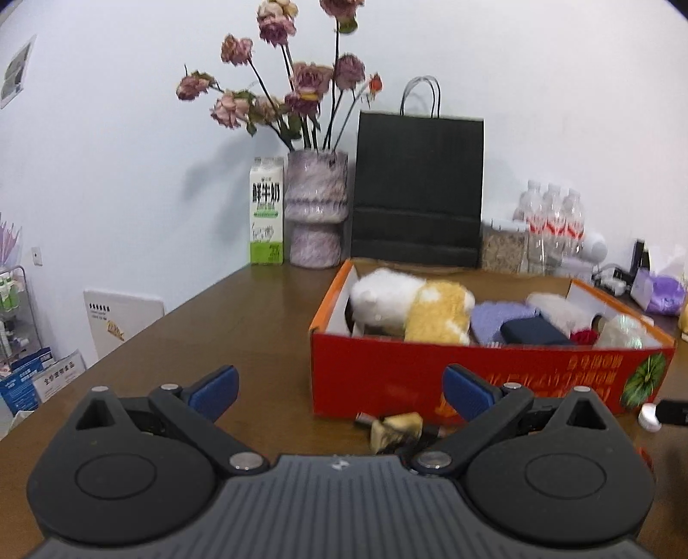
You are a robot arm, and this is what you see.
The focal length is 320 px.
I'd like the distance from the camera to the spot at (518, 130).
[A] 23.9 inches
[B] 35.7 inches
A
Check whether the distance from the camera to the spot at (175, 199) is below 60 inches.
[A] Yes
[B] No
A
Estimate the distance from the camera to the spot at (432, 363).
[A] 7.5 inches
[B] 18.4 inches
[C] 11.8 inches
[D] 28.8 inches
A
How distant is the spot at (581, 274) from the spot at (518, 130)?
[A] 20.7 inches
[B] 14.3 inches
B
How far back from the lens is the spot at (581, 274)?
[A] 47.4 inches
[B] 21.8 inches
[C] 103.1 inches
[D] 224.2 inches
B
So is the spot at (201, 241) further from the camera than 50 inches, would you say?
[A] No
[B] Yes
A
the spot at (283, 393) further from lens than the spot at (354, 142)
[A] No
[B] Yes
A
